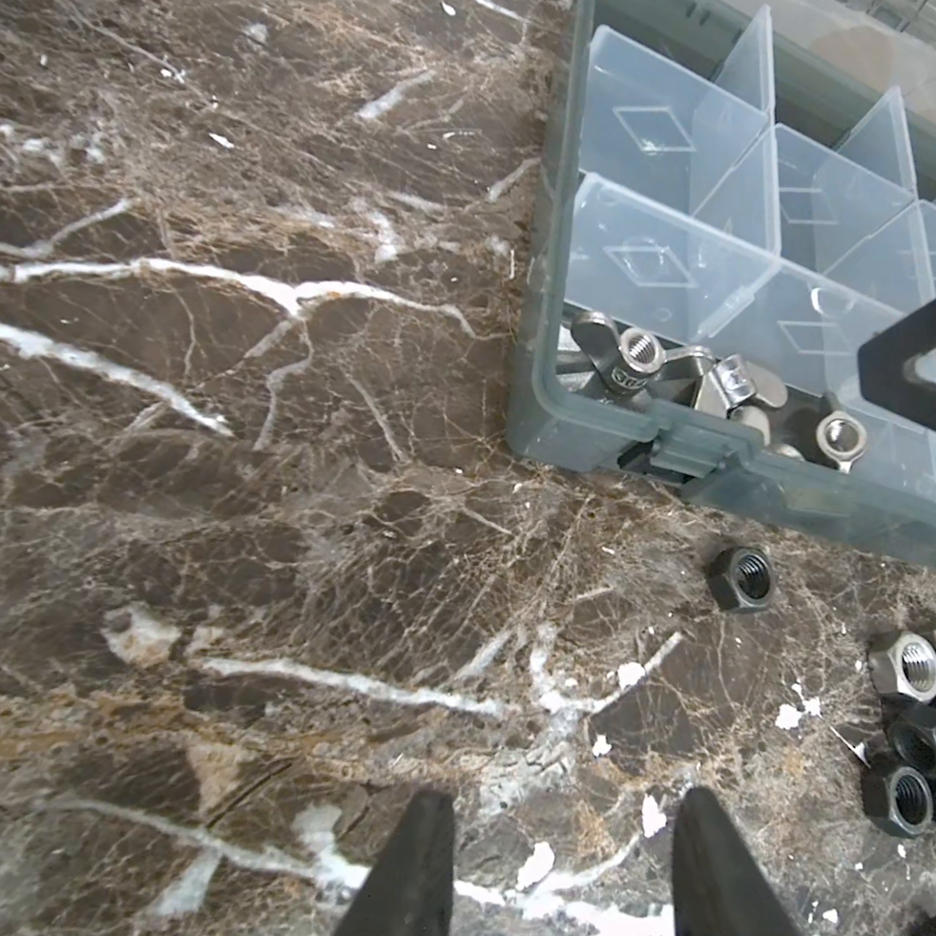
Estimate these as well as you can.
Which vertical rule-of-thirds line is the hex nut at column 926, row 738 nearer to: right or left?
(A) left
(B) right
B
If something struck the black nut at column 895, row 790 on its right as seen in the photo, would the black nut at column 895, row 790 move toward the edge or the middle of the frame?
(A) the middle
(B) the edge
A
To centre the hex nut at column 926, row 738 in the frame, would a right or left pan of the camera help?
(A) right
(B) left
A
Counting pixel columns from the left edge, does the black nut at column 895, row 790 come after the middle column?
(A) yes
(B) no
A
